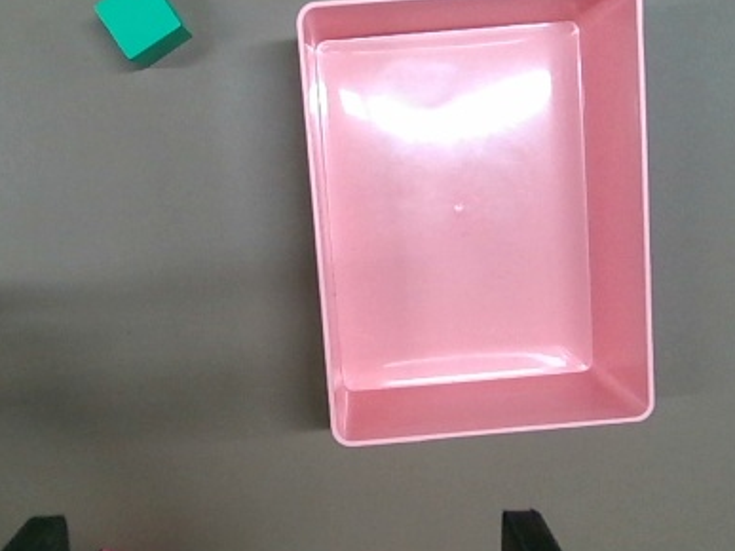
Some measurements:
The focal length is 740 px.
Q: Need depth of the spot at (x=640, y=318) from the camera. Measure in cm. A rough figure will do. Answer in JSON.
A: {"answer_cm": 56}
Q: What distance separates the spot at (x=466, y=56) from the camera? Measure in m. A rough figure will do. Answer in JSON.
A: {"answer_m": 0.60}
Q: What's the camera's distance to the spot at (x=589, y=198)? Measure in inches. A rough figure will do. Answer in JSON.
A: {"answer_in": 24}
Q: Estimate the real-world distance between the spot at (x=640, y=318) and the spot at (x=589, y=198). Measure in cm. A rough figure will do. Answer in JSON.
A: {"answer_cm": 12}
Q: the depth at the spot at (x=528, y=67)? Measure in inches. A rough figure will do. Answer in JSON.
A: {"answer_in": 24}
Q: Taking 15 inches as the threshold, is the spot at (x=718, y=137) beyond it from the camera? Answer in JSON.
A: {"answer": true}
